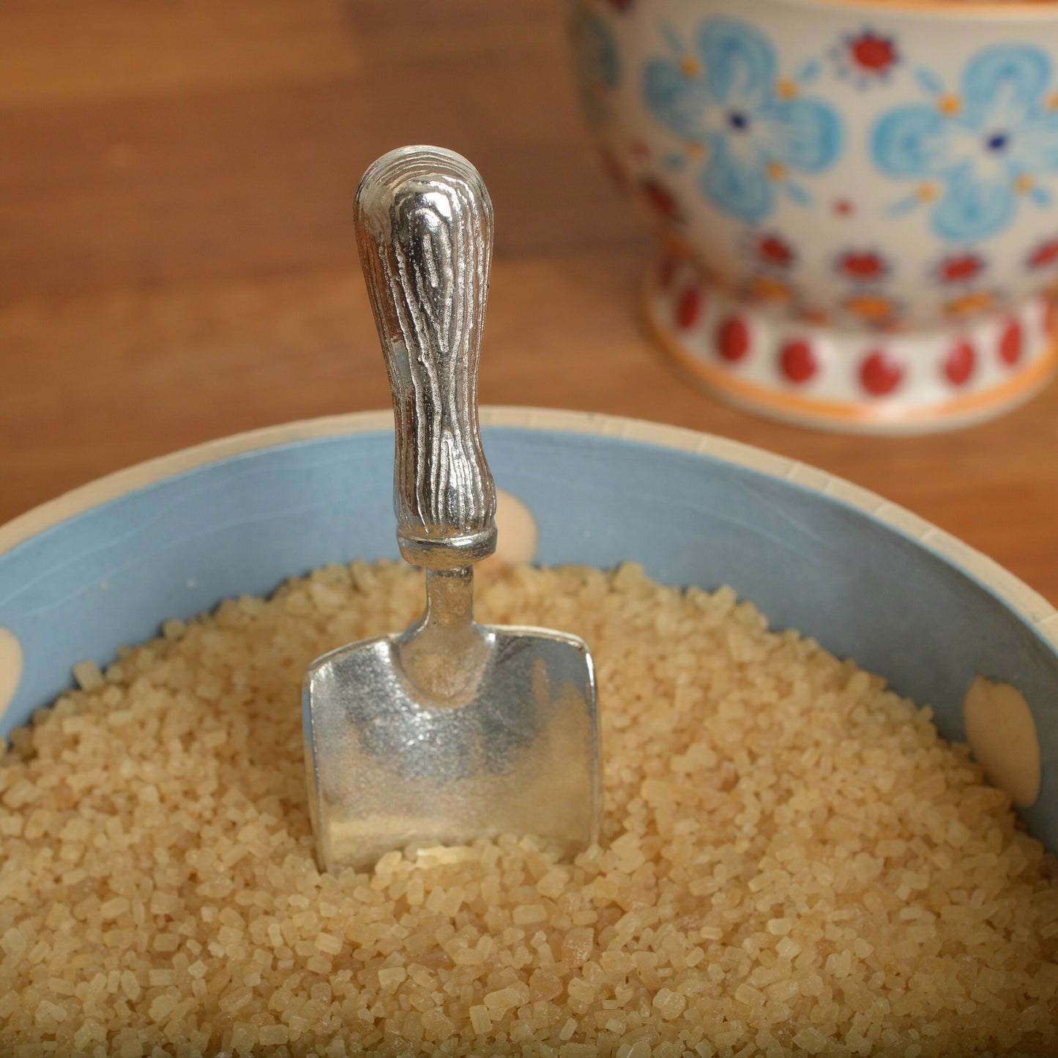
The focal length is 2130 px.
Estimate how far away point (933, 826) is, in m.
0.251
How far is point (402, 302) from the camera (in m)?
0.210
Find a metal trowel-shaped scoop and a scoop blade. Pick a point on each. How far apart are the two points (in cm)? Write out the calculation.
Metal trowel-shaped scoop: pixel (446, 671), depth ≈ 24.2 cm
Scoop blade: pixel (453, 749), depth ≈ 24.8 cm
Offset in the image plane ≈ 1.0 cm
Depth offset = 24.8 - 24.2 = 0.6 cm
Distance = √(offset in the image plane² + depth offset²) = √(1.0² + 0.6²) = 1.2 cm
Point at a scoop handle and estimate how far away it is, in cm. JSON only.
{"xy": [432, 344], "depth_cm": 21.3}
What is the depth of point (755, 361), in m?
0.347
